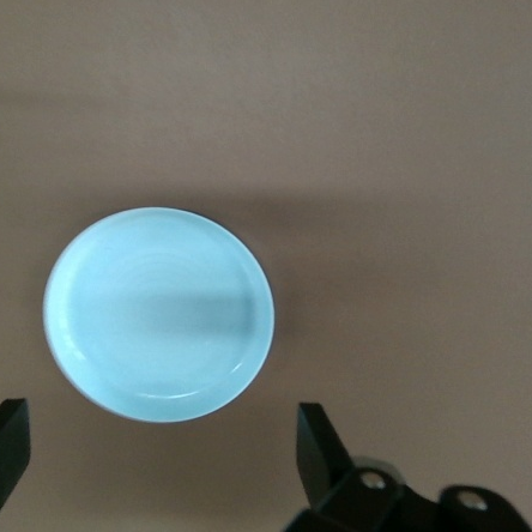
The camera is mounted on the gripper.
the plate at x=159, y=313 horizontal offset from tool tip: 19 mm to the left.
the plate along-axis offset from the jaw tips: 222 mm.
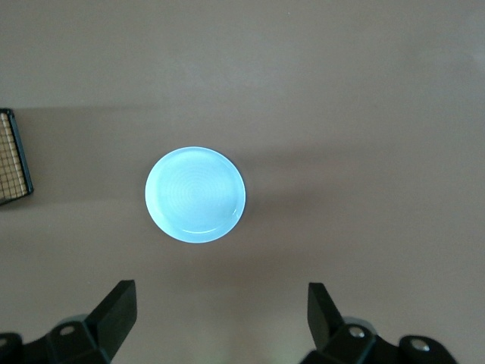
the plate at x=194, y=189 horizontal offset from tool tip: 80 mm to the left.
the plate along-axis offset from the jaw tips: 397 mm.
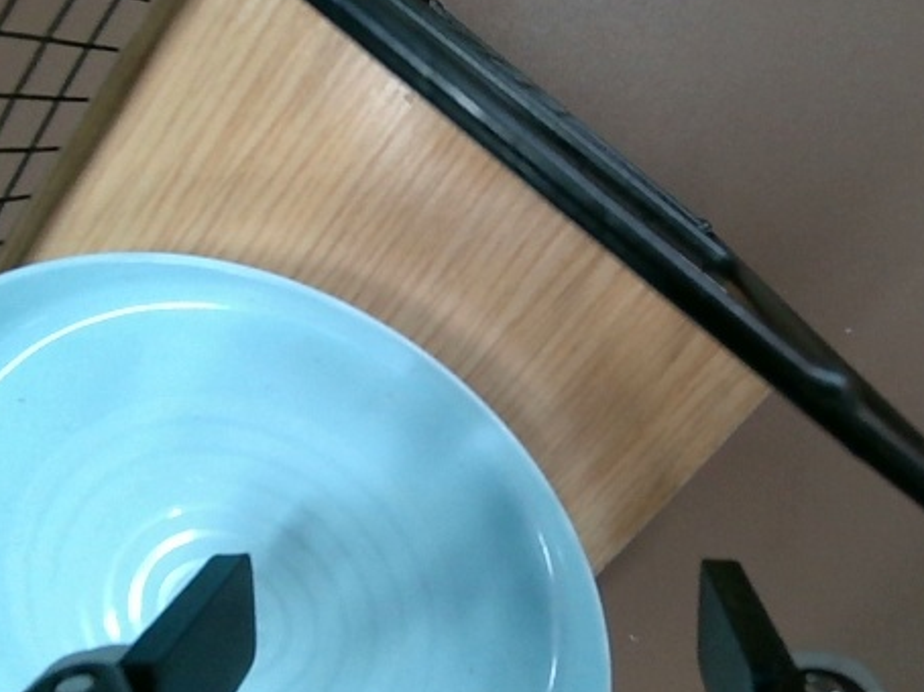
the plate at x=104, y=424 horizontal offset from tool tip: 85 mm to the left.
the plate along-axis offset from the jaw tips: 14 mm.
